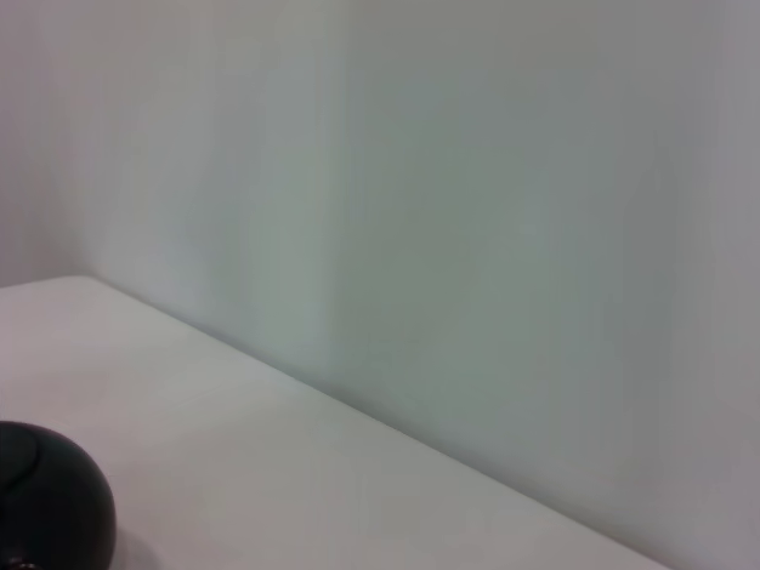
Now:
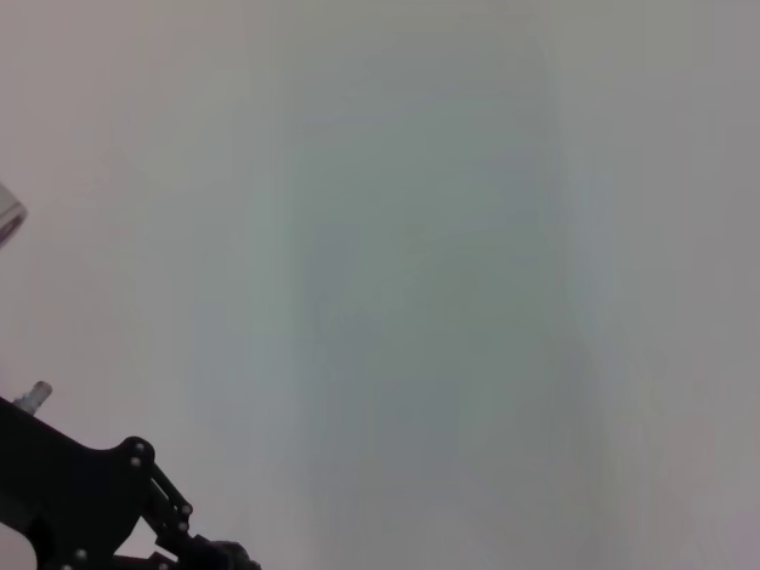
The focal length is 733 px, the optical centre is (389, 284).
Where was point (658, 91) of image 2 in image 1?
out of view
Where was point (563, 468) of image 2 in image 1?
[625, 253]
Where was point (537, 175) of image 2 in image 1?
out of view
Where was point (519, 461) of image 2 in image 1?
[572, 236]
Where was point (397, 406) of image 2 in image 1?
[439, 152]
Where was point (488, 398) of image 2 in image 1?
[553, 157]
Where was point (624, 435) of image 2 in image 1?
[715, 227]
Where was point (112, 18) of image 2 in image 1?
out of view
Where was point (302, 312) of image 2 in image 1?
[342, 17]
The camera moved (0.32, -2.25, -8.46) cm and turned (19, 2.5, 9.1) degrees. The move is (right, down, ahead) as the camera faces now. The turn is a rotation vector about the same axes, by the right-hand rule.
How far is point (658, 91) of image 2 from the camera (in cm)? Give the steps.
Match in image 1: out of view, so can't triangulate
Estimated depth: about 41.1 cm
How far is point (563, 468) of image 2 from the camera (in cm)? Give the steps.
Match in image 1: (625, 253)
Lens distortion: small
With the camera's turn undone = (625, 253) rotated by (-19, -2.5, -9.1) degrees = (609, 464)
Disparity in x = 609 - 563 = 46 px
Pixels from centre = 609 - 389 = 220 px
Depth = (focal length * move right - pixels from centre * move ahead) / disparity = (733 * 0.32 - 220 * (-8.46)) / 46 = (234.56 - (-1861.2)) / 46 = 2095.76 / 46 = 45.6 cm
